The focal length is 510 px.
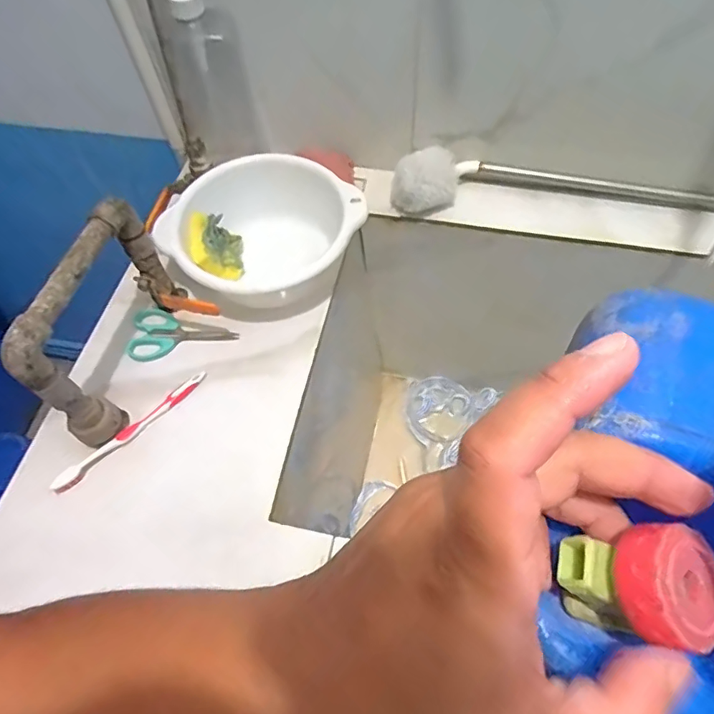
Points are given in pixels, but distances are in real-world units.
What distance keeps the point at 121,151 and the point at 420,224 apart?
1.820 ft

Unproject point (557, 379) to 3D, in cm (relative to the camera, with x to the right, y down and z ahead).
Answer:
(5.2, 0.6, 13.2)

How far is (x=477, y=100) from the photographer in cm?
60.2

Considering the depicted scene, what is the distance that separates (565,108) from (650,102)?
0.087 m

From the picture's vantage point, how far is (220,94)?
0.615 m

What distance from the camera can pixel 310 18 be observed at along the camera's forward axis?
0.595 m

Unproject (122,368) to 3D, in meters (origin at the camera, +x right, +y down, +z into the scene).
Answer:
(-0.263, 0.012, 0.576)

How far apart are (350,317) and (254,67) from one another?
14.60 inches

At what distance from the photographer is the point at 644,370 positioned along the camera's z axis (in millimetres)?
190

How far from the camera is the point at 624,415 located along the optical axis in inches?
7.25

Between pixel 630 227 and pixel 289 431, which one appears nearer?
pixel 289 431

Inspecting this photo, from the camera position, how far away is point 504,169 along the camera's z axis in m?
0.674

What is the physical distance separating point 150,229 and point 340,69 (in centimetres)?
30.1

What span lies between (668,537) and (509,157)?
1.944ft

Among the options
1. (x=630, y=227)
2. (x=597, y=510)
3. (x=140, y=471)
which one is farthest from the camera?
(x=630, y=227)

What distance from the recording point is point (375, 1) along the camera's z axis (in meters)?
0.578

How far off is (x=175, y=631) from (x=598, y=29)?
638mm

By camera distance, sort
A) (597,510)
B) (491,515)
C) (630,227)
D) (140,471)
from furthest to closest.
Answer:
(630,227) > (140,471) > (597,510) > (491,515)

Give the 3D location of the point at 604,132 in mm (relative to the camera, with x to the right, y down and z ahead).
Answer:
(291, -264, 605)

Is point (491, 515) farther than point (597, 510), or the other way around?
point (597, 510)

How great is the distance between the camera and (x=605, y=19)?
1.707ft

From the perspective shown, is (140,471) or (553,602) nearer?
(553,602)

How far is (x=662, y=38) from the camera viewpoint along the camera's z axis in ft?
1.709
